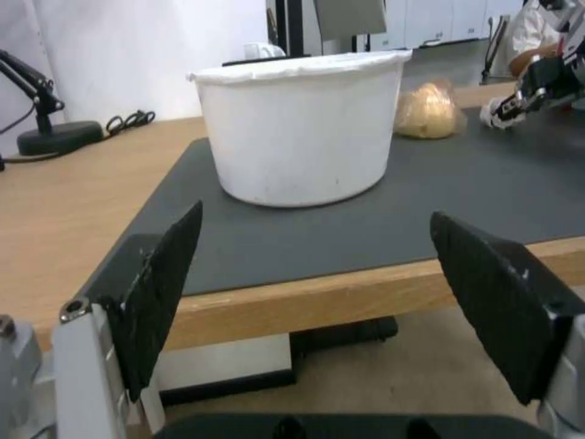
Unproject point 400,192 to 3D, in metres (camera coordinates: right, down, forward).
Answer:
(0.106, -0.020, 0.287)

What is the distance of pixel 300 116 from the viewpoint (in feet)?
0.760

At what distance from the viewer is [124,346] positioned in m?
0.077

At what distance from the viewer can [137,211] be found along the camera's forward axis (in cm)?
30.8

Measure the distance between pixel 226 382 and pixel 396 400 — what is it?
23.92 inches

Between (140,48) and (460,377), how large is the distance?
1.287 metres

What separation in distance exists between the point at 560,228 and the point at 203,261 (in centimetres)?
26.8

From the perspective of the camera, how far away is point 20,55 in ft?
2.151

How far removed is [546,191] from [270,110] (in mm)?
255

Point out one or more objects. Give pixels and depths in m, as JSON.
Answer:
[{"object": "bowl", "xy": [299, 127], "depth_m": 0.236}]

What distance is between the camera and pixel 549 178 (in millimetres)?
289

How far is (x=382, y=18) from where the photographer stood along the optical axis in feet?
5.389

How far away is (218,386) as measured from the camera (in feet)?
3.539

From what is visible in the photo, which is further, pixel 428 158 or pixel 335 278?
pixel 428 158

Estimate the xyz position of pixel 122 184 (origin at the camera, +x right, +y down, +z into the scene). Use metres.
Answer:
(-0.219, -0.035, 0.379)

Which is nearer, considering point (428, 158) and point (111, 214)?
point (111, 214)

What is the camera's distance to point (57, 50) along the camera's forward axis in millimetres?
699

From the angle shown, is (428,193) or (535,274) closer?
(535,274)
